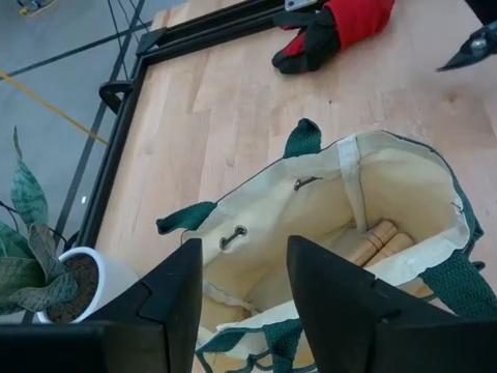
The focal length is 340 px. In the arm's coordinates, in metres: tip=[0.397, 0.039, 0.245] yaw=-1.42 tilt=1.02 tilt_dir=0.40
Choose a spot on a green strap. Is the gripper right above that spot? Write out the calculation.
Green strap: pixel (303, 143)
Where the gripper would land: (331, 361)
Offset right in the picture ~ 0.023 m, ignoring height (the point only appears left of the landing spot because of the viewpoint)
Offset up in the picture ~ 0.118 m
Picture right, in the arm's axes = (cos(yaw), sin(yaw)) = (cos(-1.42), sin(-1.42)) = (0.150, -0.989)
Picture up, in the arm's axes = (-sin(yaw), cos(yaw)) = (0.989, 0.150)
Move = offset right * picture right + offset up * picture up = 0.023 * (0.150, -0.989) + 0.118 * (0.989, 0.150) = (0.120, -0.005) m
New position = tip + move = (0.397, 0.039) + (0.120, -0.005) = (0.517, 0.034) m
Distance to move = sqrt(0.120**2 + (-0.005)**2) = 0.120 m
Lined up (within 0.02 m)? 0.120 >= 0.02, so no
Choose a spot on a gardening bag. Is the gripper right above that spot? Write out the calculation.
Gardening bag: pixel (363, 181)
Where the gripper would land: (331, 361)
Offset right in the picture ~ 0.059 m
Offset up in the picture ~ 0.109 m
Picture right, in the arm's axes = (cos(yaw), sin(yaw)) = (cos(-1.42), sin(-1.42)) = (0.150, -0.989)
Picture up, in the arm's axes = (-sin(yaw), cos(yaw)) = (0.989, 0.150)
Move = offset right * picture right + offset up * picture up = 0.059 * (0.150, -0.989) + 0.109 * (0.989, 0.150) = (0.117, -0.042) m
New position = tip + move = (0.397, 0.039) + (0.117, -0.042) = (0.514, -0.003) m
Distance to move = sqrt(0.117**2 + (-0.042)**2) = 0.124 m
Lined up (within 0.02 m)? 0.124 >= 0.02, so no
